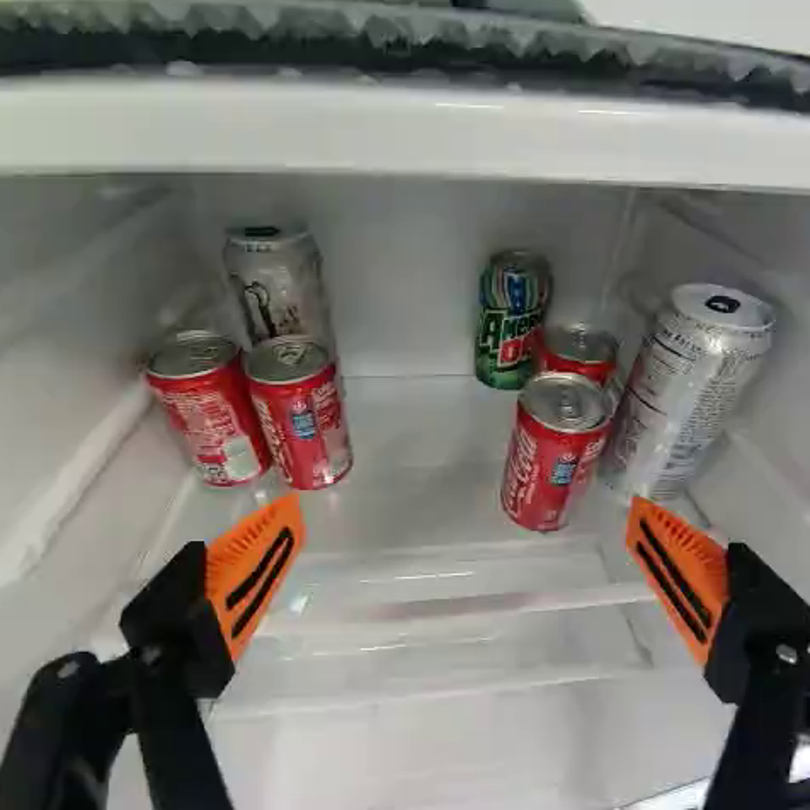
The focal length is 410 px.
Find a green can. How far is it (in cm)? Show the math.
Position in the image: (511, 320)
Endpoints: (508, 390), (518, 249)
Size in the image = √((518 - 508)² + (390 - 249)²) = 141 px
Actual size ≈ 13.0 cm
Depth = focal length · actual size / size in the image = 410 · 13.0 / 141 = 37.8 cm
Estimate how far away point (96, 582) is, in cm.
21.9
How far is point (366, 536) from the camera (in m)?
0.30
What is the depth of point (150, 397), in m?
0.26
